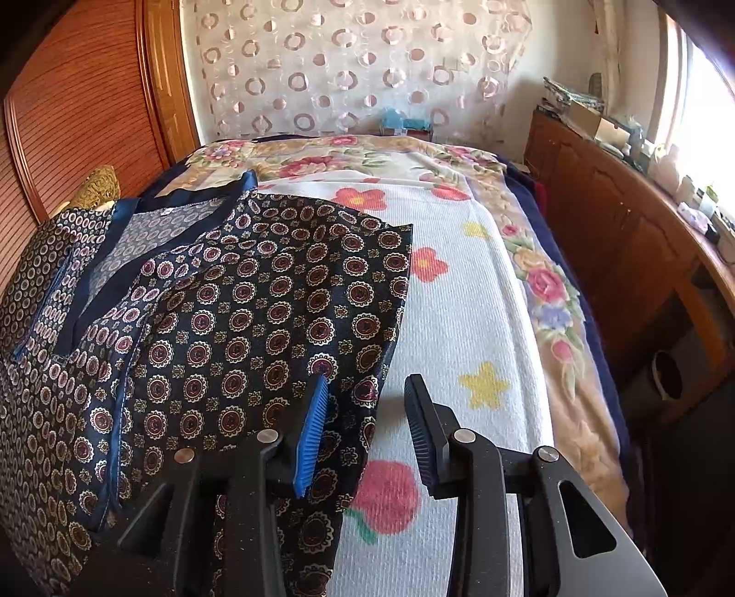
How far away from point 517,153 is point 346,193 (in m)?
2.08

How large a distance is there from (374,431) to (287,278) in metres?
0.11

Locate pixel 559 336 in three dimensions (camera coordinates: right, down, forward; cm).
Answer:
(39.3, 4.5, 48.1)

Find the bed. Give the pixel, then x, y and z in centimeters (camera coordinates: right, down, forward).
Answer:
(464, 294), at (6.0, -1.2, 16.6)

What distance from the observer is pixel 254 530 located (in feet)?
0.15

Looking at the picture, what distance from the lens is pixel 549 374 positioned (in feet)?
1.41

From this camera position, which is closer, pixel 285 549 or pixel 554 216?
pixel 285 549

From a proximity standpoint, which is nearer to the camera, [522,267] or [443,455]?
[443,455]

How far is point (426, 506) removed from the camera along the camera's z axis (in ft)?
0.32

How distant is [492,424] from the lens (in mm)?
116

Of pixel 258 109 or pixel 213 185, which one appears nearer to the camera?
pixel 213 185

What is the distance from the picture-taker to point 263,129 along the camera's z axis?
1.73 m

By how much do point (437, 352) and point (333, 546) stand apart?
0.10 metres

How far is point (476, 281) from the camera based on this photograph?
0.17 m

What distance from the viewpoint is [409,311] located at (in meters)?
0.16

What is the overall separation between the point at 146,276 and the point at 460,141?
2.06m

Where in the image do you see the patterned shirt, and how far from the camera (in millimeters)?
(257,312), 160 millimeters

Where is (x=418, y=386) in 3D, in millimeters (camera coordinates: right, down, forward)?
(20, 26, 101)

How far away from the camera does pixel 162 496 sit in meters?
0.05
